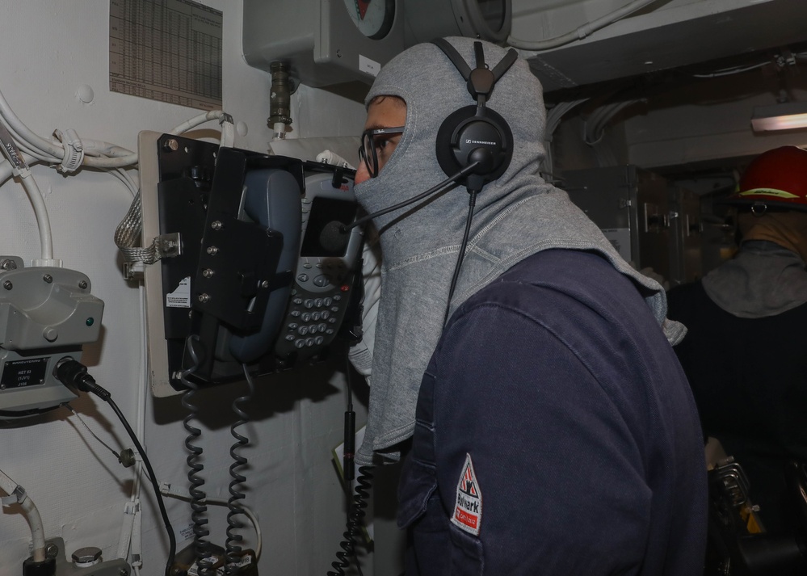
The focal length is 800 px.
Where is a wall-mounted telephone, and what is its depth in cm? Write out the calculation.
Pixel: (247, 258)
Edges: (240, 377), (247, 152)
Size in pixels = sqrt((247 - 240)^2 + (377 - 152)^2) = 225 px
Actual size: about 27.7 cm
Depth = focal length * actual size / size in pixels = 800 * 27.7 / 225 = 98.5 cm
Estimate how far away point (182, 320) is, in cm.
99.6
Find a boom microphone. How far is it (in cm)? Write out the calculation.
Pixel: (403, 203)
Edges: (321, 236), (477, 166)
Size in pixels = sqrt((477 - 321)^2 + (236 - 166)^2) = 171 px
Actual size: about 18.6 cm
Depth = focal length * actual size / size in pixels = 800 * 18.6 / 171 = 87.0 cm
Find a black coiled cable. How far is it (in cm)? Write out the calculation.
Pixel: (236, 481)
Edges: (231, 573), (244, 364)
Size in pixels = sqrt((244 - 231)^2 + (573 - 364)^2) = 209 px
Actual size: about 28.2 cm
Depth = focal length * actual size / size in pixels = 800 * 28.2 / 209 = 107.9 cm
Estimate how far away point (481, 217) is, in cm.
89.8
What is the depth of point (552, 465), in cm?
72.7
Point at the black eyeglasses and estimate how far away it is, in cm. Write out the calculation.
Pixel: (375, 145)
Edges: (367, 170), (384, 128)
Size in pixels = sqrt((384 - 367)^2 + (170 - 128)^2) = 45 px
Actual size: about 5.6 cm
Depth = focal length * actual size / size in pixels = 800 * 5.6 / 45 = 99.6 cm
